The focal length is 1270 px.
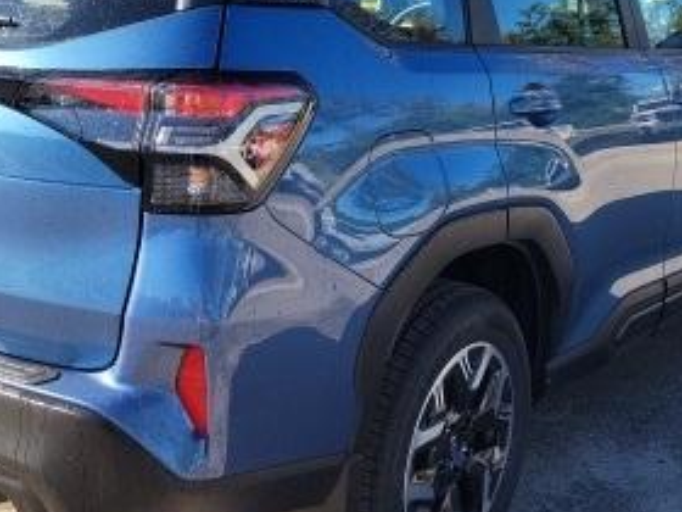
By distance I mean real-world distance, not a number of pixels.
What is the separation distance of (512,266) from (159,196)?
1.28 metres

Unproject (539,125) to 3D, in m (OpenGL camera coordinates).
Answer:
(0.50, 0.33, -3.19)

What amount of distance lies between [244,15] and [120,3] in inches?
9.4

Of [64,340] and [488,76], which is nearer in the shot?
[64,340]

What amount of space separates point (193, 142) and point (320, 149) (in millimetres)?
297

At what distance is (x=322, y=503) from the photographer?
2750mm

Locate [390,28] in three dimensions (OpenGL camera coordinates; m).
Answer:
(0.11, 0.50, -2.78)

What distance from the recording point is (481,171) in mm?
2944

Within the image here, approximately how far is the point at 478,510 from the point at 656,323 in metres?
1.18

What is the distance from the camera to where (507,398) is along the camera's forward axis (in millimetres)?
3260

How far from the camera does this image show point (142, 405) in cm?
236

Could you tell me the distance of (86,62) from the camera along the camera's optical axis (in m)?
2.34

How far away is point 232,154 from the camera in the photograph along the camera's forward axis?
2330mm

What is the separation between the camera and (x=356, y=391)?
2687 mm

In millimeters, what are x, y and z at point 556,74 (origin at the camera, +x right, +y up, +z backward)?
(564, 475, -3296)

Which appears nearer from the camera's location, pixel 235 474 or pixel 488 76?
pixel 235 474

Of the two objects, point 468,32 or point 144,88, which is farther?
point 468,32

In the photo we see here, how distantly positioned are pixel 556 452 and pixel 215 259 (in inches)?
83.4

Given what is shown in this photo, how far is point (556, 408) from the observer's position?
14.8 feet

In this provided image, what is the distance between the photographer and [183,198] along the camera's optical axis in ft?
7.59

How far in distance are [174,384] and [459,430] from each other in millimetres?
987
